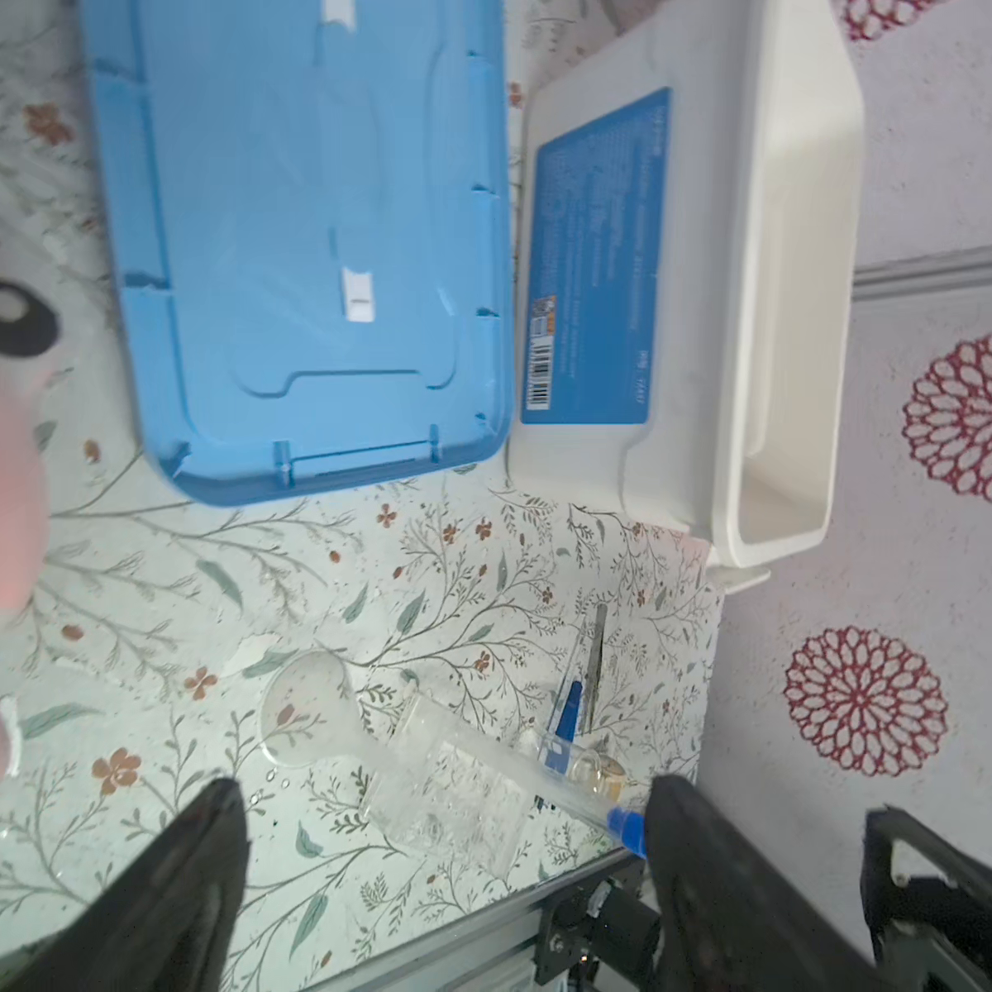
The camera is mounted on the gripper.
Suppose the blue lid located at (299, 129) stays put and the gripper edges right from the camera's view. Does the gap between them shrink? no
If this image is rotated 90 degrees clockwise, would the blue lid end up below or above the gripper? above
